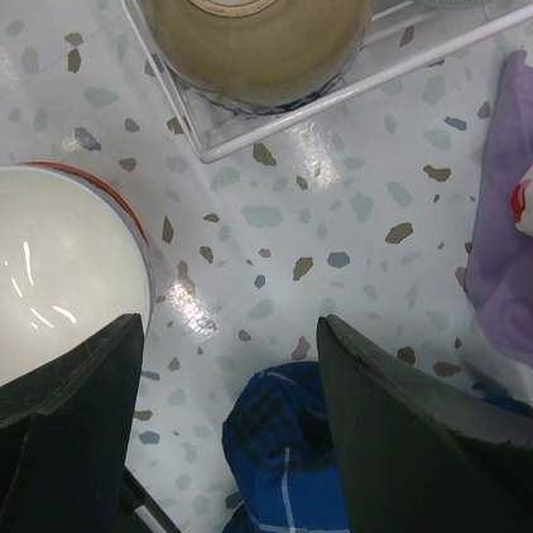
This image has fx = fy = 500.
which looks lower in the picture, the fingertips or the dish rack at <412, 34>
The fingertips are lower in the picture.
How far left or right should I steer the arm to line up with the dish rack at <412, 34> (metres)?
My estimate is 0.114 m to the right.
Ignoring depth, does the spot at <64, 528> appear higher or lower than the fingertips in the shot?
In the shot, the spot at <64, 528> appears lower than the fingertips.
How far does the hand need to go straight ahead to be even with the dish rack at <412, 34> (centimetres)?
Roughly 22.7 cm ahead of the tips.
